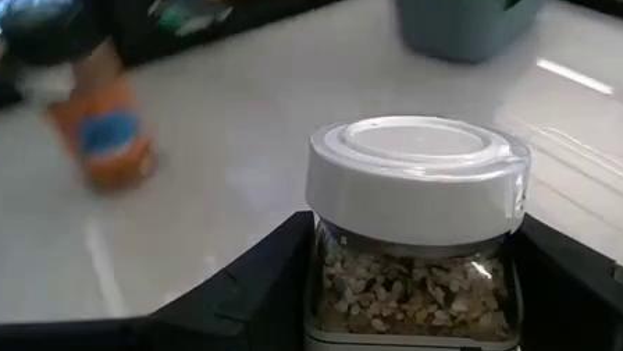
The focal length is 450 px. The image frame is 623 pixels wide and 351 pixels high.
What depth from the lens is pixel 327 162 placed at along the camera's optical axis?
0.084 m

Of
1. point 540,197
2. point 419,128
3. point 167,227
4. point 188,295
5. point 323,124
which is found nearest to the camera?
point 188,295

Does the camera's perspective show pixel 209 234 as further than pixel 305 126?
No

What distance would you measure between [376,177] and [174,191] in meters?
0.233

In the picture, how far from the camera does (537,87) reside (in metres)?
0.317

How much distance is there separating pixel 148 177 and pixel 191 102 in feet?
0.304

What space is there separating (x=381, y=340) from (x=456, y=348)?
1.3 cm

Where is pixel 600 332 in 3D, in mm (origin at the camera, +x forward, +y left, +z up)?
(60, -41, -22)

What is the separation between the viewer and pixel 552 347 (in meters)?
0.073

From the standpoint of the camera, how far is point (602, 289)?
0.205 ft

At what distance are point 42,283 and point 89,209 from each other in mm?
53

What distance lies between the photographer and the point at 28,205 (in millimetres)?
304

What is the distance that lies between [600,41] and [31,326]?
43.6 cm

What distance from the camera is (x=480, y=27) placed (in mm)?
325

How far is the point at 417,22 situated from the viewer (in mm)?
349

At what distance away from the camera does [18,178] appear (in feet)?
1.080

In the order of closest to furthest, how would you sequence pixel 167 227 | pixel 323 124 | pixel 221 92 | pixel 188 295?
pixel 188 295 < pixel 167 227 < pixel 323 124 < pixel 221 92

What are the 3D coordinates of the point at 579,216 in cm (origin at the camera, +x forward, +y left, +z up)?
(22.2, -14.0, -2.2)

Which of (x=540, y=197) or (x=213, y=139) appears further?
(x=213, y=139)

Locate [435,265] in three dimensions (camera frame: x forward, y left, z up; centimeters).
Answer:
(8.0, -2.3, -1.6)

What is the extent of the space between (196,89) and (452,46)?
0.707ft

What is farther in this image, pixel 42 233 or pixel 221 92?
pixel 221 92

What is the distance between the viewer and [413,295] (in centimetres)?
8.1
